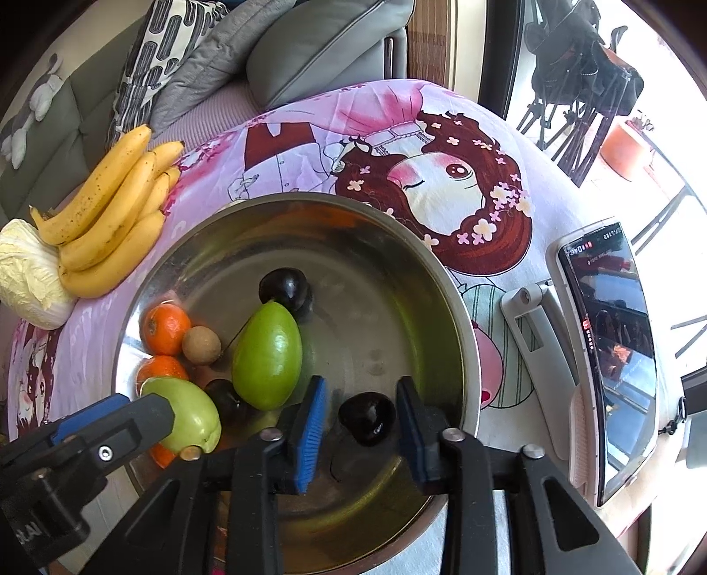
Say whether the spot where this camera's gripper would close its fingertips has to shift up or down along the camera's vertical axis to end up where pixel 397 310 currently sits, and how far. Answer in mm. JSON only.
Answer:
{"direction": "up", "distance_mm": 37}

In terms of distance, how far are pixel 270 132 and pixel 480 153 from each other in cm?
23.8

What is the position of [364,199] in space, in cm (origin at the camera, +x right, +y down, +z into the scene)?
(0.5, -8.2, 18.8)

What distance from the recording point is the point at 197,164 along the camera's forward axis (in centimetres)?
26.6

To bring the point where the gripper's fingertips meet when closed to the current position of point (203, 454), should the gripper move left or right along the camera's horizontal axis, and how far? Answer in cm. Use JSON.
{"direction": "left", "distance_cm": 4.9}

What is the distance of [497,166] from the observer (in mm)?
189

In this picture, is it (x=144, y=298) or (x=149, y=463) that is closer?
(x=149, y=463)

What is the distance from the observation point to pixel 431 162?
197 mm

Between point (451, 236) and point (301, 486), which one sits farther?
point (451, 236)

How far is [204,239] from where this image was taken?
170 millimetres

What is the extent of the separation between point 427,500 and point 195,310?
0.190 meters

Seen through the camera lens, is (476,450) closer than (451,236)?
Yes

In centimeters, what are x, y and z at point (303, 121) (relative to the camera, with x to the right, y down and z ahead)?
(-6.6, -22.6, 26.1)

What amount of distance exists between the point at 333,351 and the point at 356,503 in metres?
0.087

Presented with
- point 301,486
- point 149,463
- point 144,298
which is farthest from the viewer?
point 144,298

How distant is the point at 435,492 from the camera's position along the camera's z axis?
65mm

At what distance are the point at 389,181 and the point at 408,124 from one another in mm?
101

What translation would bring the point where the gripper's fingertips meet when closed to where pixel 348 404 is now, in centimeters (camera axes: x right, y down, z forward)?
(-0.6, 0.8, -0.4)

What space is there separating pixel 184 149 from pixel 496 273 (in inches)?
18.24

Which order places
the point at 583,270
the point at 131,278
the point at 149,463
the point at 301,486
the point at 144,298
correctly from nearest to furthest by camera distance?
1. the point at 301,486
2. the point at 583,270
3. the point at 149,463
4. the point at 144,298
5. the point at 131,278

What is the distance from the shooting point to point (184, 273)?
172 mm

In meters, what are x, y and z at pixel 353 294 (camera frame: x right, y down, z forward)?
(-0.003, -0.011, 0.164)

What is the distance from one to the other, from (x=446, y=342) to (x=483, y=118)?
275 mm

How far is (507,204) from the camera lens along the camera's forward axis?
0.173 m

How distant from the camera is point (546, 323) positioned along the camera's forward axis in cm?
13.8

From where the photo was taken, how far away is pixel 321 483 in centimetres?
12.6

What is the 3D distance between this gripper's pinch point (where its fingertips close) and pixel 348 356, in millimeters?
26
